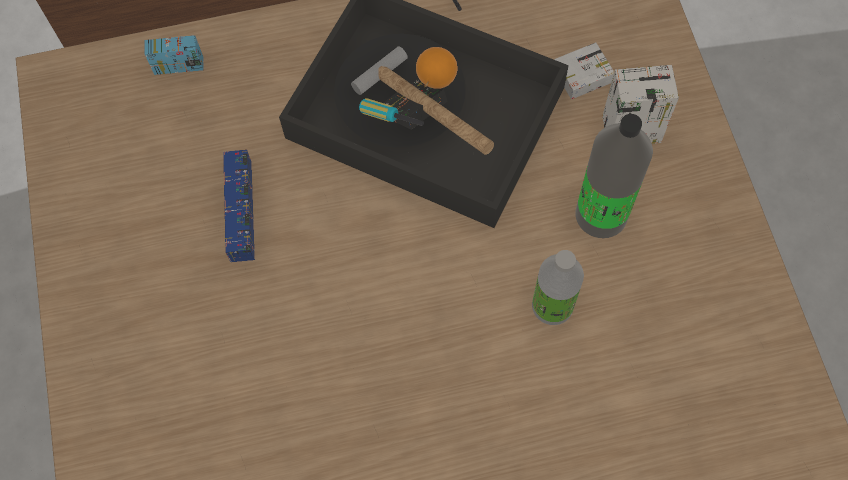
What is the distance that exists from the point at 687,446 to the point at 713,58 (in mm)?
1659

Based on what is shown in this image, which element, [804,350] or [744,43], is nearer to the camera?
[804,350]

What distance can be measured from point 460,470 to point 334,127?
0.63m

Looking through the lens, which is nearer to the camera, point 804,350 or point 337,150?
point 804,350

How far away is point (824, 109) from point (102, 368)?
211.6 centimetres

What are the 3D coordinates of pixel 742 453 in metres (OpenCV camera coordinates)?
(0.487, 0.326, 1.618)

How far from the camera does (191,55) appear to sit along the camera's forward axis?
185.8cm

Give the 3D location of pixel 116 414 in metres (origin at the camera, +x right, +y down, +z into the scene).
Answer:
(-0.482, 0.274, 1.660)

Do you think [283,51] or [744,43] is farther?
[744,43]

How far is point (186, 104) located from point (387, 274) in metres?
0.49

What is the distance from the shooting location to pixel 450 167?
1.82m

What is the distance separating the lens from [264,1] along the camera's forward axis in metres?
2.40

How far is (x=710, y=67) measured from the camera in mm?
2988

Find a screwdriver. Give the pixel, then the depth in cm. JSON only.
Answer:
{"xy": [384, 112], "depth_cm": 177.8}

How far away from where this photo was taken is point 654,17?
1931 millimetres

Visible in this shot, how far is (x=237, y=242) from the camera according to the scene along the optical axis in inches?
67.79

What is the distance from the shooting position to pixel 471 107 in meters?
1.86

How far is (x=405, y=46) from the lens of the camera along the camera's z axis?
1895 millimetres
